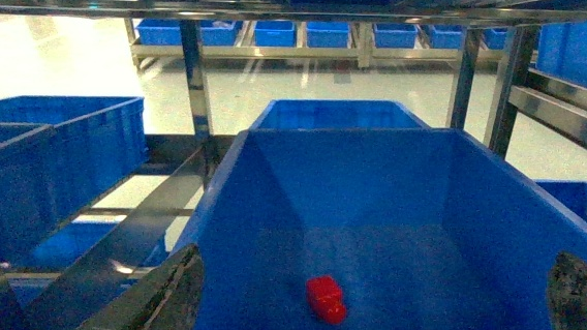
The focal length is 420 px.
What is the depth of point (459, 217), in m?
0.638
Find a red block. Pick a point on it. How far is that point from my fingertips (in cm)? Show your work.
Where the fingertips would meet: pixel (373, 259), depth ≈ 10.1 cm
Red block: pixel (328, 298), depth ≈ 47.6 cm
Forward = object depth - fingertip depth = 47.6 - 10.1 = 37.5 cm
Right of the fingertips ≈ -1.9 cm
Down from the fingertips ≈ 13.0 cm
Distance = √(forward² + right² + down²) = √(37.5² + (-1.9)² + 13.0²) = 39.7 cm
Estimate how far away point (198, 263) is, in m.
0.097
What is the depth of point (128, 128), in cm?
97.7
